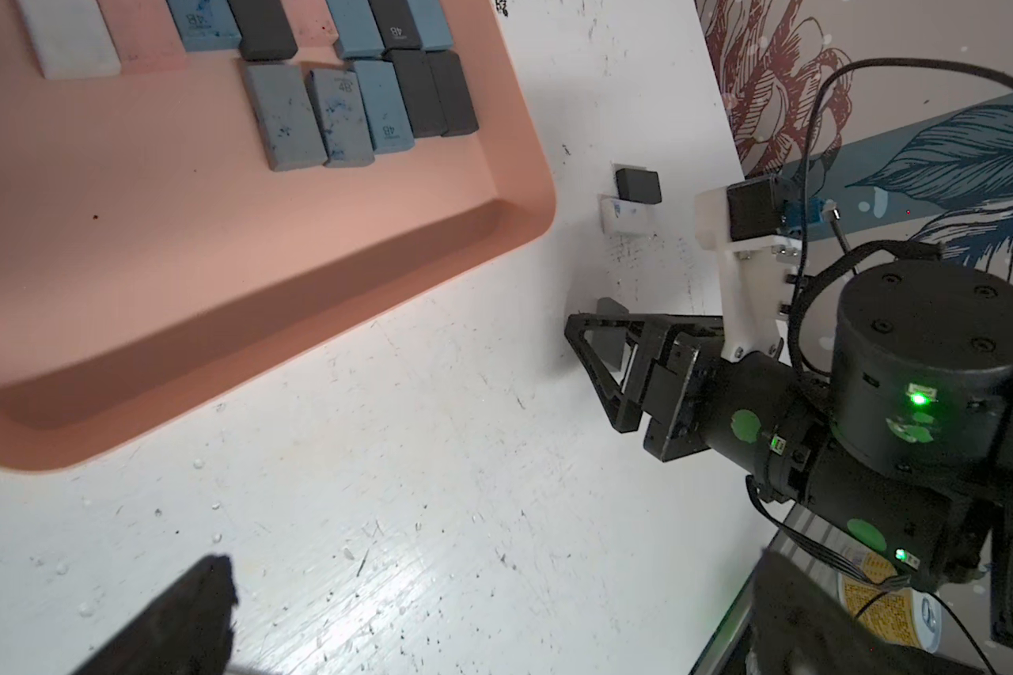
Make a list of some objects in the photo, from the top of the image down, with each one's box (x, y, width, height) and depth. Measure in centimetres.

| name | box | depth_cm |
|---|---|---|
| black rectangular block | [386, 49, 60, 89] | 30.1 |
| black rectangular block | [427, 51, 52, 85] | 31.6 |
| blue rectangular block | [353, 60, 61, 94] | 28.4 |
| blue rectangular block | [244, 64, 83, 107] | 24.7 |
| blue rectangular block | [308, 69, 66, 99] | 26.6 |
| black rectangular block | [615, 168, 47, 36] | 42.7 |
| white rectangular block | [600, 195, 56, 41] | 40.3 |

